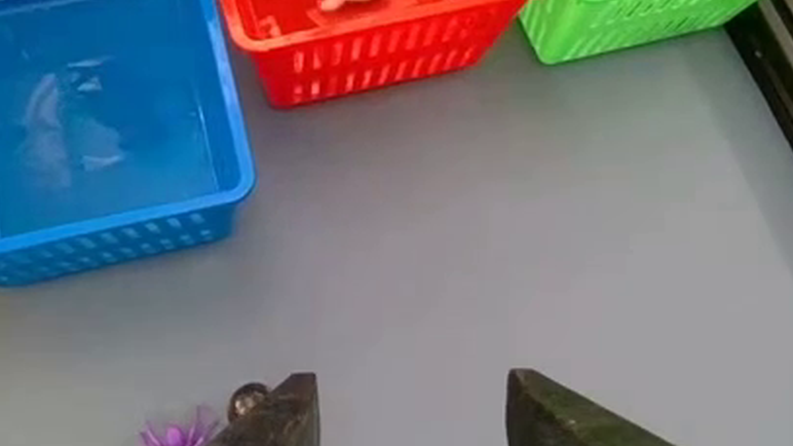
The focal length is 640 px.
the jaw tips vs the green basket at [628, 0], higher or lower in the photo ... lower
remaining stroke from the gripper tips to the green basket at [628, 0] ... 152 mm
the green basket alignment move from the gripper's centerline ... 89 mm to the right, 78 mm up
